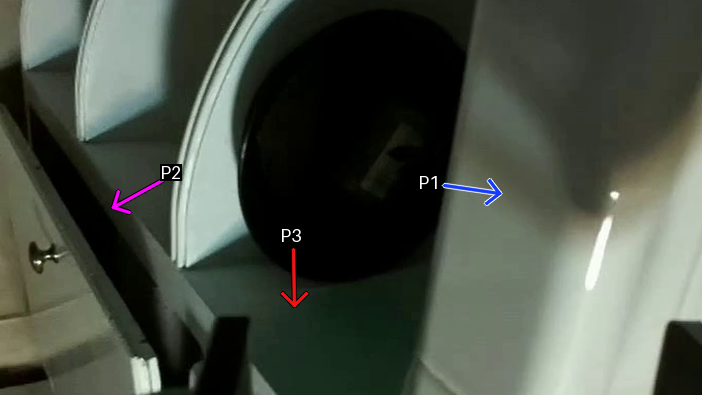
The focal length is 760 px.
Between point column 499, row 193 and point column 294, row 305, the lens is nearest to point column 499, row 193.
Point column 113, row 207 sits 64cm from the camera.
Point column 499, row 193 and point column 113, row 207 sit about 48cm from each other.
